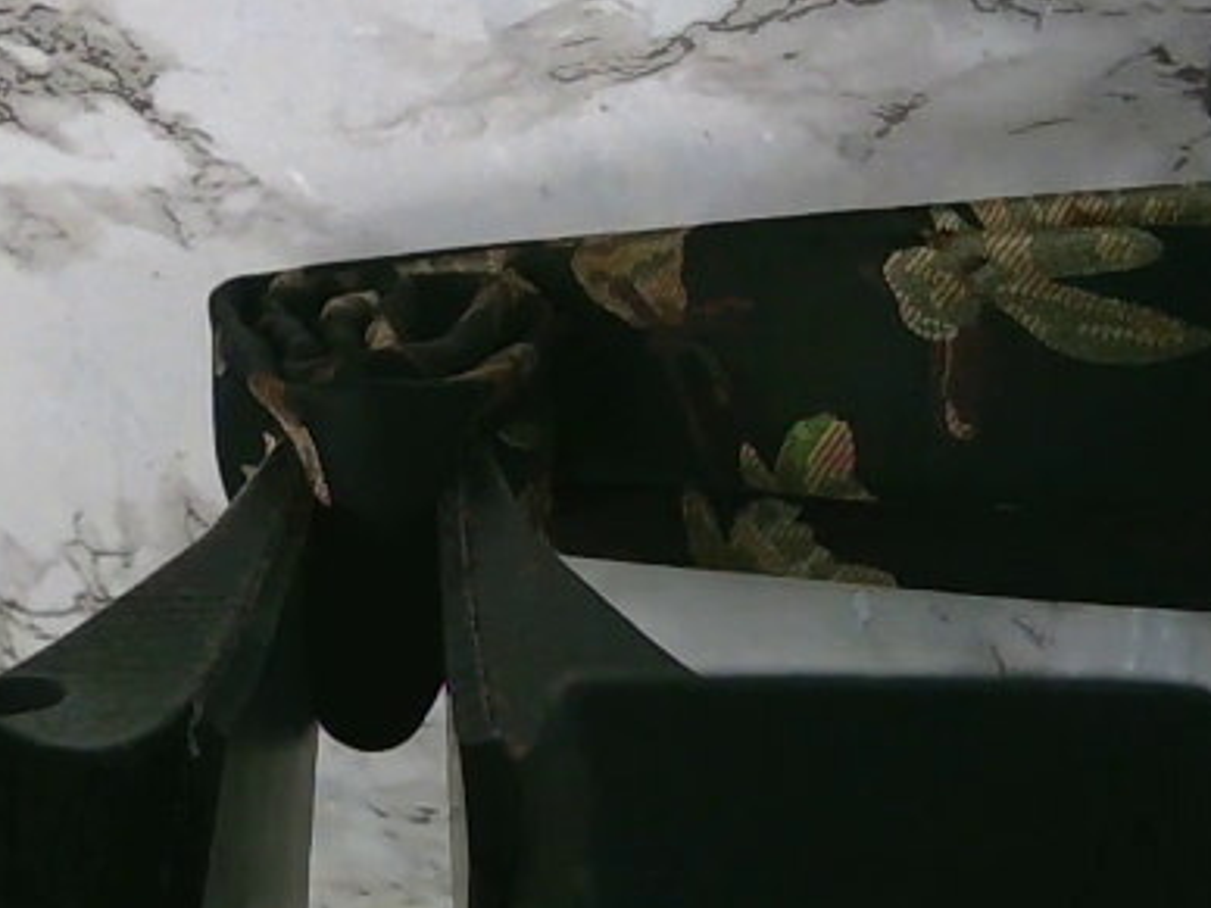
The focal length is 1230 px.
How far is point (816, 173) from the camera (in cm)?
16.7
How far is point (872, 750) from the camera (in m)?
0.033
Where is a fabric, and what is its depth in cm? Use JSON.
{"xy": [1103, 397], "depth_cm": 14.1}
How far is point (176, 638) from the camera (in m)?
0.087
